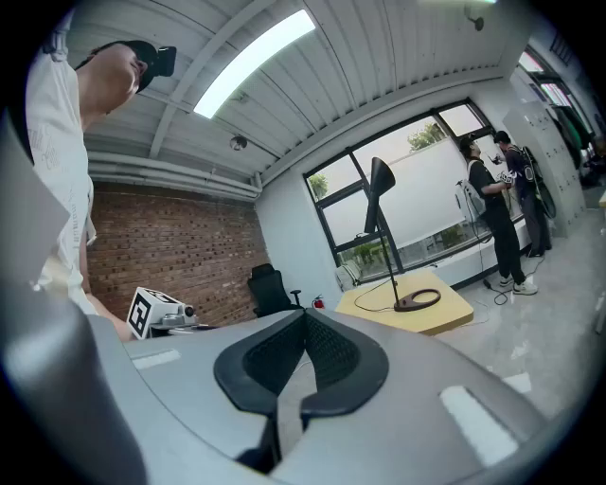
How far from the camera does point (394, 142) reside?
5.995 ft

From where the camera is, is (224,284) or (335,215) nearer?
(224,284)

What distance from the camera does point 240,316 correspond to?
1.772 meters

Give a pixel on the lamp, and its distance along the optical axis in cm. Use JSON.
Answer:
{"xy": [380, 178], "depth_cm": 50.8}

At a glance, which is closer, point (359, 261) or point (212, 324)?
point (212, 324)

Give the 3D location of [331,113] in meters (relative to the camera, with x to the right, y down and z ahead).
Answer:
(0.396, -1.856, 1.676)

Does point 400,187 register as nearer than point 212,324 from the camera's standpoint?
No

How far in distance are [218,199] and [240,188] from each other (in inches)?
16.94

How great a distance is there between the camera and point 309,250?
90.18 inches

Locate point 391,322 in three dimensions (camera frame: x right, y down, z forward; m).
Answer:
(0.342, 0.329, 0.466)

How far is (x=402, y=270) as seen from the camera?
6.030ft

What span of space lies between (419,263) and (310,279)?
171.6cm

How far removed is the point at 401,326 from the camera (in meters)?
0.414

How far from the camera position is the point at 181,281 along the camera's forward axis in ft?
4.291

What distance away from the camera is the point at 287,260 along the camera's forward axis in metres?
2.501

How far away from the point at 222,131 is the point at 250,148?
530mm

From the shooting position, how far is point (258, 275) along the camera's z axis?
200.6 centimetres

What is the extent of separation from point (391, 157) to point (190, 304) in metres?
3.433
